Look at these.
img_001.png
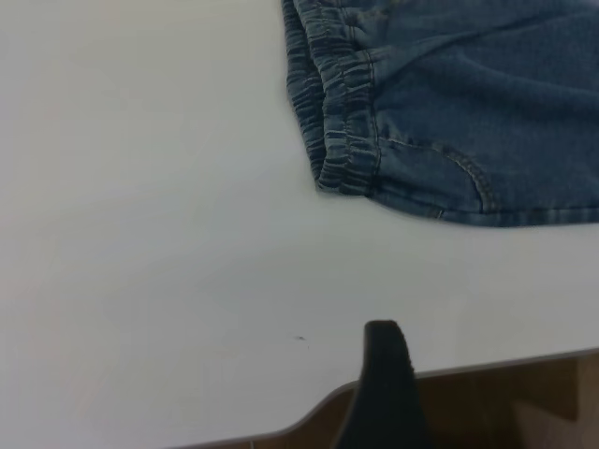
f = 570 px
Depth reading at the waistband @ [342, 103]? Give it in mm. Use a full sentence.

From the viewpoint of this photo, the waistband @ [342, 103] is 456mm away.

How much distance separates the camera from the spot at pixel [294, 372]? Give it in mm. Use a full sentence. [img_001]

Seen from the camera, the spot at pixel [294, 372] lies at a depth of 369mm.

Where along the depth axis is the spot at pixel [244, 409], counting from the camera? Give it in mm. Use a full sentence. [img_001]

Measured from the camera, the spot at pixel [244, 409] is 358mm away.

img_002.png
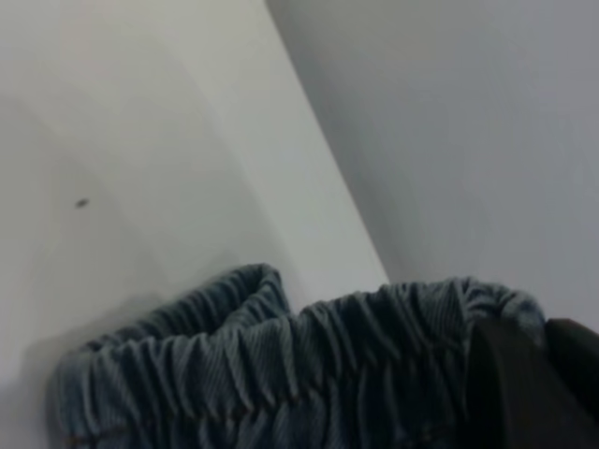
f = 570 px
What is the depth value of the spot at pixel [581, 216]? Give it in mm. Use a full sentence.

From the lens, the spot at pixel [581, 216] is about 384mm away.

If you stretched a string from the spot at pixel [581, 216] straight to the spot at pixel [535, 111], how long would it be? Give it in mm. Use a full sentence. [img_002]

In the real scene, the spot at pixel [581, 216] and the spot at pixel [535, 111] are separated by 78mm, point to point.

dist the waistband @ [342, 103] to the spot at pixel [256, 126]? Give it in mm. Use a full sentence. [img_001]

The vector from the waistband @ [342, 103] to the spot at pixel [256, 126] has a length of 74mm.

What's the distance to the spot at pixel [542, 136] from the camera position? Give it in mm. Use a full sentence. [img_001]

The distance from the camera to the spot at pixel [542, 136] is 448mm.

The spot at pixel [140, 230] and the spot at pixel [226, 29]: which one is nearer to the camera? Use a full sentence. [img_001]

Of the spot at pixel [140, 230] and the spot at pixel [226, 29], the one in front from the camera's view is the spot at pixel [140, 230].

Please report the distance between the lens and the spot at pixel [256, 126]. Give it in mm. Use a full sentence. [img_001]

The camera is separated from the spot at pixel [256, 126] by 477mm.

